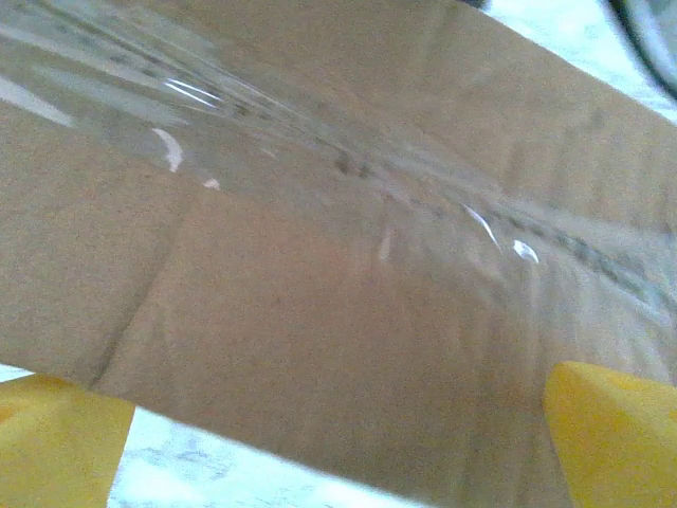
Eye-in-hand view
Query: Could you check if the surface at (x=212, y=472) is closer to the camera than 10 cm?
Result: No
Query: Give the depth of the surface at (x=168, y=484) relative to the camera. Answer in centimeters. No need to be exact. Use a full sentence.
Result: Along the camera's viewing axis, the surface at (x=168, y=484) is 24 cm out.
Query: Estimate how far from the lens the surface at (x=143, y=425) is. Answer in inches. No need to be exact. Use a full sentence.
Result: The surface at (x=143, y=425) appears at a camera distance of 10 in.
